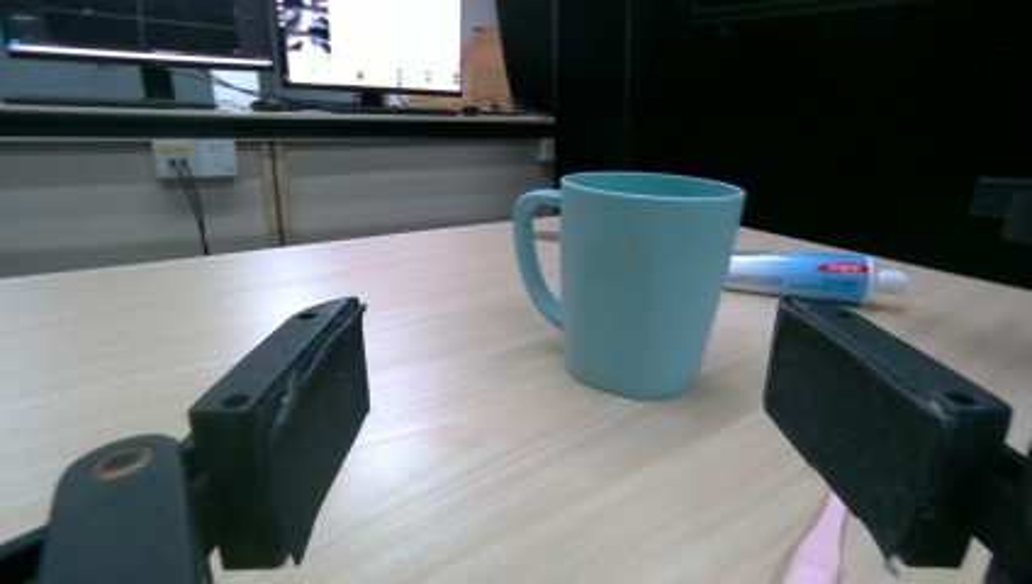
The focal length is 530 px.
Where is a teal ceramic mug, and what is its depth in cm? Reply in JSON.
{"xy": [651, 225], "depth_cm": 22.3}
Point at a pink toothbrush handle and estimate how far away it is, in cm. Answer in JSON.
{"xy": [821, 541], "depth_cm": 17.7}
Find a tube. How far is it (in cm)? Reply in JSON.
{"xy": [836, 276], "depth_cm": 38.6}
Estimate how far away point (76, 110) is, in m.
0.962
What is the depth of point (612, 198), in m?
0.224
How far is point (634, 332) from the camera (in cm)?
24.6
